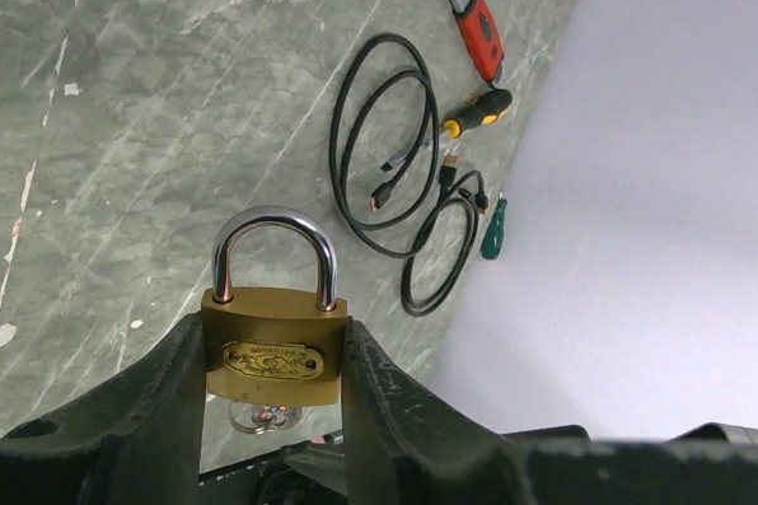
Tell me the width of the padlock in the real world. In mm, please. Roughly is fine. A grasp on the padlock requires a jaw opening of about 36 millimetres.
